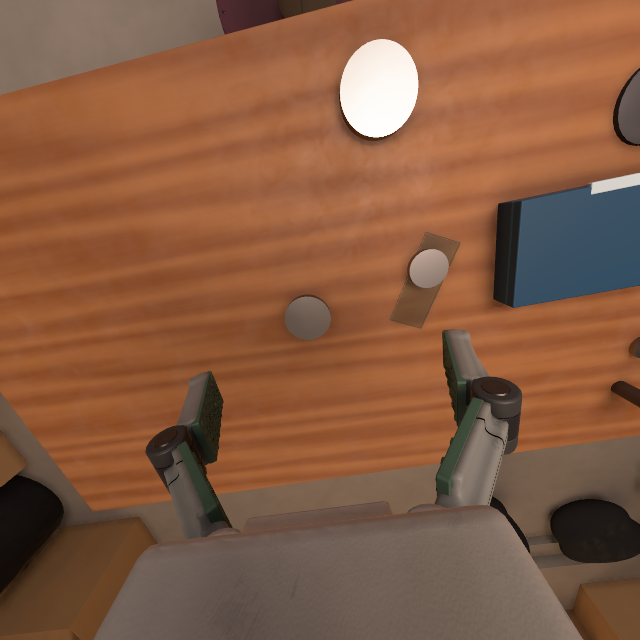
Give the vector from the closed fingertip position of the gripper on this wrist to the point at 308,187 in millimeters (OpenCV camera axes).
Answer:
(-19, -208, 185)

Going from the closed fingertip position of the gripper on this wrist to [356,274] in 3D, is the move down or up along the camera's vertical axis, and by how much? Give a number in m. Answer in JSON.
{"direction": "up", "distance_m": 0.098}

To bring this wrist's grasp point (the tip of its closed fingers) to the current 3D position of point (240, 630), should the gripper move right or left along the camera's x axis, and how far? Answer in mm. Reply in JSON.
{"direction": "left", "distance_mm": 16}

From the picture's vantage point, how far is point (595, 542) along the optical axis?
61.28 inches

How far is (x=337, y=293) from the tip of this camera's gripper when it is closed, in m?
0.248

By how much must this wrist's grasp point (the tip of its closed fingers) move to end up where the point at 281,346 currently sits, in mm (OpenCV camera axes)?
(-69, 15, 270)

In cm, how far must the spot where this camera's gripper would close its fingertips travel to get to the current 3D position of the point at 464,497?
9.6

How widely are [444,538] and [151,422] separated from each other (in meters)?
0.578

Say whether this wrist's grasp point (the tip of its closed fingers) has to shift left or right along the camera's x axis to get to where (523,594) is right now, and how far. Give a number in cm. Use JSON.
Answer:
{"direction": "right", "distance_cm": 2.6}

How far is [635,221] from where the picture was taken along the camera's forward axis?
0.314 metres

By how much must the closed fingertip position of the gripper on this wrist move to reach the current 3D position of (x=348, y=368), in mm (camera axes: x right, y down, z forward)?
(46, 55, 285)

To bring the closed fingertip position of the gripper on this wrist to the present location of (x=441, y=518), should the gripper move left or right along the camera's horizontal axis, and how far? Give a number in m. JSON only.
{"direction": "right", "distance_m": 0.019}

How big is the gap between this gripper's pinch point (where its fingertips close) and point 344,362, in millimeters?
287

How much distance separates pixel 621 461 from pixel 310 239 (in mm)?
2473

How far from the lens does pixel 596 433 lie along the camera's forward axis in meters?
0.493

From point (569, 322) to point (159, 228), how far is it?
65.0 centimetres

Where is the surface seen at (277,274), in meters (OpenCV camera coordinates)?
(-0.064, -0.069, 0.382)

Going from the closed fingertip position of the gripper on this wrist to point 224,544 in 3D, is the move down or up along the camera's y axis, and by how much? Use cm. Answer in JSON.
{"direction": "down", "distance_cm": 1.6}

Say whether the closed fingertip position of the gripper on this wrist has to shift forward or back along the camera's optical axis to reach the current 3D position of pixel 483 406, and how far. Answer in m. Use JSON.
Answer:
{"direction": "back", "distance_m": 0.067}

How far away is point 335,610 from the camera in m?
0.040
